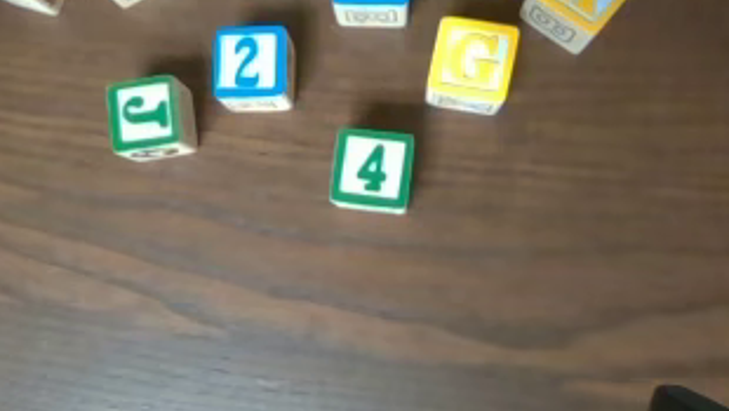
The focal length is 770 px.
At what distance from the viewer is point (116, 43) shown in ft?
1.132

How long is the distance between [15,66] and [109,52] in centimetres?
4.9

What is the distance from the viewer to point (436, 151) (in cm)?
33.7

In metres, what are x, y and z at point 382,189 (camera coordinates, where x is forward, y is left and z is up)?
(0.306, -0.006, 0.006)

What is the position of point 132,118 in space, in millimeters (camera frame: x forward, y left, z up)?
(311, 98, 37)

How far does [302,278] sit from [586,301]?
116 millimetres

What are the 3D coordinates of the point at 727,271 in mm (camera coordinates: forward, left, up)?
(330, -140, -26)

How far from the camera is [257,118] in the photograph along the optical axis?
0.340 meters

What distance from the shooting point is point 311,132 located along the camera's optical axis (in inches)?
13.36

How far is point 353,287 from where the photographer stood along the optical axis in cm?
33.4

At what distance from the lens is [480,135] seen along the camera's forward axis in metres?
0.337

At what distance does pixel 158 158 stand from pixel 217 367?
9.8cm

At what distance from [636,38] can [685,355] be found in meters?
0.130

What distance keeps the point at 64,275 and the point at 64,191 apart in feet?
0.130

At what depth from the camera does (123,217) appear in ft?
1.113

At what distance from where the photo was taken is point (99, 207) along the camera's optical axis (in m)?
0.340

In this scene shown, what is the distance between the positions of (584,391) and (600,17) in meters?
0.148

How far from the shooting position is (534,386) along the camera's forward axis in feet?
1.078
